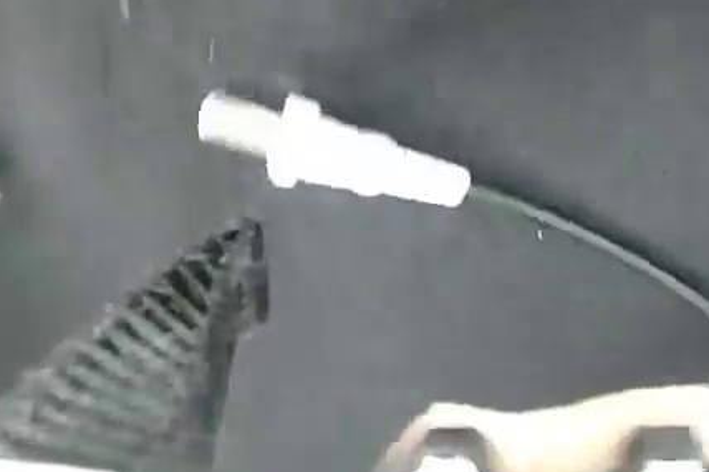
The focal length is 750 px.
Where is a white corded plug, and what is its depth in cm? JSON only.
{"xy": [303, 146], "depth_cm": 15.2}
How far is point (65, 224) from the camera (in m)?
0.169
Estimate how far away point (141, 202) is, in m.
0.165
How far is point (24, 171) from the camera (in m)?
0.164
